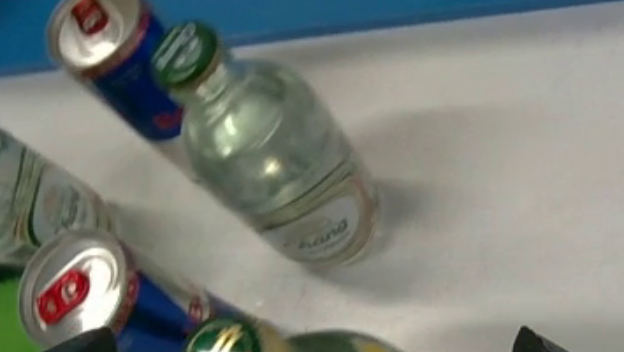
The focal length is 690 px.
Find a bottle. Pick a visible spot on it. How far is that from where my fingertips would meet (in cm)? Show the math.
Where the fingertips would meet: at (311, 351), depth ≈ 14.9 cm
Bottle: at (269, 150), depth ≈ 27.7 cm
Ahead = object depth - fingertip depth = 27.7 - 14.9 = 12.8 cm
Right of the fingertips ≈ -2.1 cm
Down from the fingertips ≈ -6.4 cm
Straight-line distance = √(ahead² + right² + down²) = √(12.8² + (-2.1)² + (-6.4)²) = 14.5 cm
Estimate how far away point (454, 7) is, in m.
0.40
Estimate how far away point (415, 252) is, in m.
0.37
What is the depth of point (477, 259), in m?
0.36
